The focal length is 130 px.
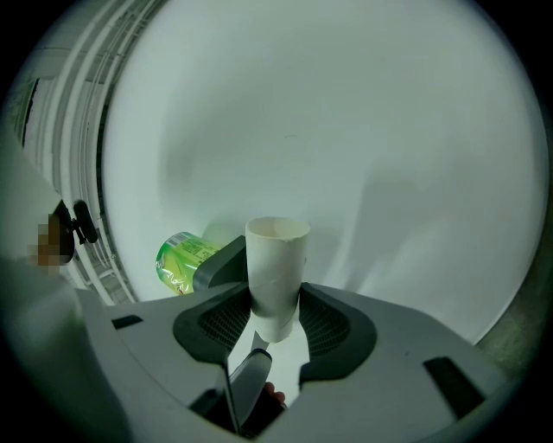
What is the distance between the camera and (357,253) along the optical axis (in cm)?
13.8

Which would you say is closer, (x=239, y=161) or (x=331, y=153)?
(x=331, y=153)

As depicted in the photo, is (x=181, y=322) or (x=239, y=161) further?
(x=239, y=161)

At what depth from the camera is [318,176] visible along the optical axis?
13.0 cm

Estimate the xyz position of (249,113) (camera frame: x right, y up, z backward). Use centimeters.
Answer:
(-2.9, 12.5, -13.0)

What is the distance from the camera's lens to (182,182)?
0.629ft

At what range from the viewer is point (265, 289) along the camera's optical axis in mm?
76

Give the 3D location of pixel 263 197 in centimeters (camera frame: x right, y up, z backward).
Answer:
(-1.2, 2.6, -15.6)

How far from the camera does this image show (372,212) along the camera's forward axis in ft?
0.397

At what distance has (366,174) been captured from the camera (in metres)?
0.113

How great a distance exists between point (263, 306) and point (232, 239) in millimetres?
124

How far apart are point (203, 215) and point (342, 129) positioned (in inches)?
8.60

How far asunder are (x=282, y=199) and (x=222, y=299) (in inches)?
4.56

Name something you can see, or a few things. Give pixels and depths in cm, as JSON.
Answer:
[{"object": "empty white cardboard tube", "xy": [275, 272], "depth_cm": 7.1}]

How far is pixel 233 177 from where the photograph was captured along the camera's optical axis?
161 mm

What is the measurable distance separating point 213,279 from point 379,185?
185 millimetres

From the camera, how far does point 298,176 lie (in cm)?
13.6

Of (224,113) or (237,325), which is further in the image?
(224,113)
